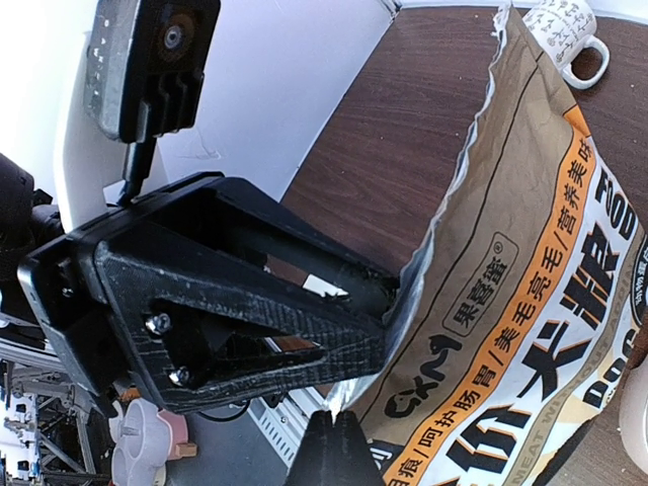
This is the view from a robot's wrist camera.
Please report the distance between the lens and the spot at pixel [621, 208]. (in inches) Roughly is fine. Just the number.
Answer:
5
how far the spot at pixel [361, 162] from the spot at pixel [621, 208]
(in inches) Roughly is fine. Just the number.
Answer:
17
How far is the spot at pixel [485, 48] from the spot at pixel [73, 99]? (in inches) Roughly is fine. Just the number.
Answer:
22
